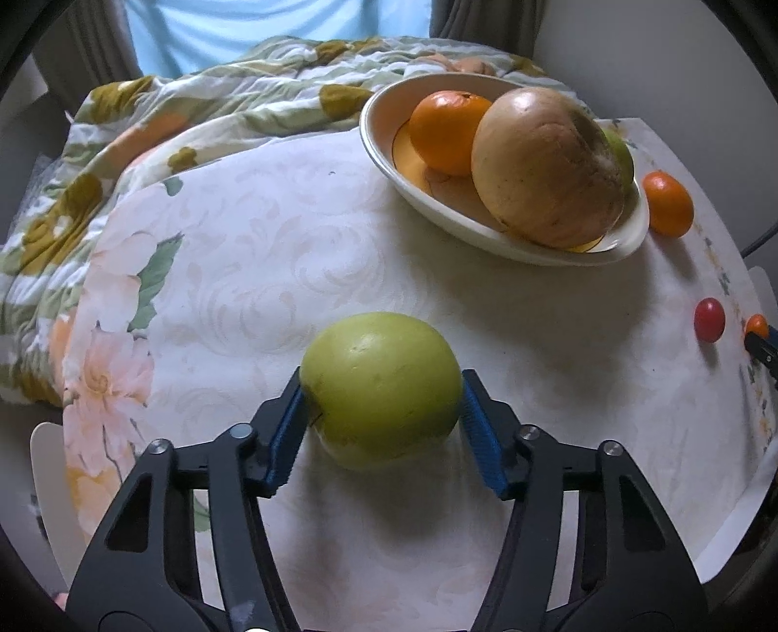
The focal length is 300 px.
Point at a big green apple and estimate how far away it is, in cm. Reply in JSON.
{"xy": [379, 376], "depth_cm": 8.1}
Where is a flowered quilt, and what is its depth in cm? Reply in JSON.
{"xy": [285, 69], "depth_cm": 64.2}
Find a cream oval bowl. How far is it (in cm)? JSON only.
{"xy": [387, 114], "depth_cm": 17.8}
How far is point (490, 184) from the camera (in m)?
0.11
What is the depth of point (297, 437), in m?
0.09
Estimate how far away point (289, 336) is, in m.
0.13
